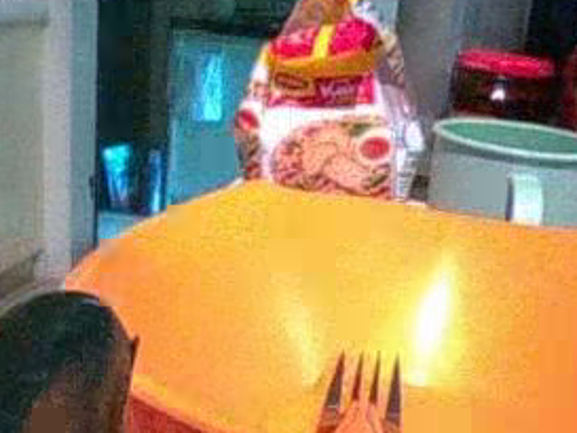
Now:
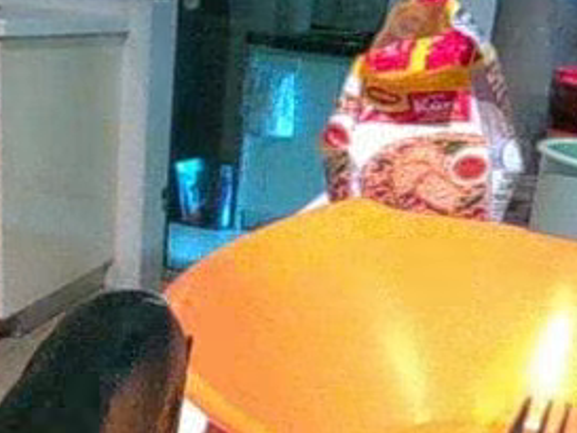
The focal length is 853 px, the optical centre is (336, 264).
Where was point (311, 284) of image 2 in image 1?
[215, 262]
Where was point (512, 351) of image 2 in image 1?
[402, 317]
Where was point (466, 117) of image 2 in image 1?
[370, 99]
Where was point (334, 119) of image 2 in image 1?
[244, 105]
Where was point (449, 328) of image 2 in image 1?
[344, 298]
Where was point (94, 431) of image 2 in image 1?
on the gripper
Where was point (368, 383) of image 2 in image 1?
[271, 350]
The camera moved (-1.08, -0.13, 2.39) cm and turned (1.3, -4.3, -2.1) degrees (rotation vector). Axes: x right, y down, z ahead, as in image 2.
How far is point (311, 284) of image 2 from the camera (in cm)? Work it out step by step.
Match in image 1: (215, 262)
Lens distortion: small
Without the rotation = (215, 262) rotated by (-1.3, 4.3, 2.1) degrees = (280, 278)
Shift in x = 280 − 311 = -31 px
Pixels from centre = 280 − 336 = -56 px
Depth = (focal length × move right − pixels from centre × move ahead) ÷ shift = (853 × (-1.08) − (-56) × 2.39) ÷ (-31) = (-921.24 − (-133.84)) ÷ (-31) = -787.4 ÷ (-31) = 25.4 cm
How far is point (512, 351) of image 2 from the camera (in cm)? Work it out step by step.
Match in image 1: (402, 317)
Lens distortion: small
Without the rotation = (402, 317) rotated by (-1.3, 4.3, 2.1) degrees = (465, 341)
Shift in x = 465 − 512 = -47 px
Pixels from centre = 465 − 336 = 129 px
Depth = (focal length × move right − pixels from centre × move ahead) ÷ shift = (853 × (-1.08) − 129 × 2.39) ÷ (-47) = (-921.24 − 308.31) ÷ (-47) = -1229.55 ÷ (-47) = 26.2 cm
